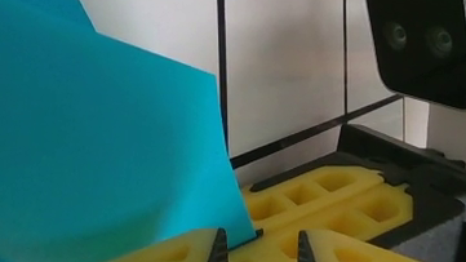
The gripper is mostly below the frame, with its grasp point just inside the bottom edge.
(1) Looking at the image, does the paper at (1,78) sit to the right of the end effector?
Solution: no
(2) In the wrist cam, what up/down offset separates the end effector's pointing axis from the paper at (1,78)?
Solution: Move 3.4 centimeters up.
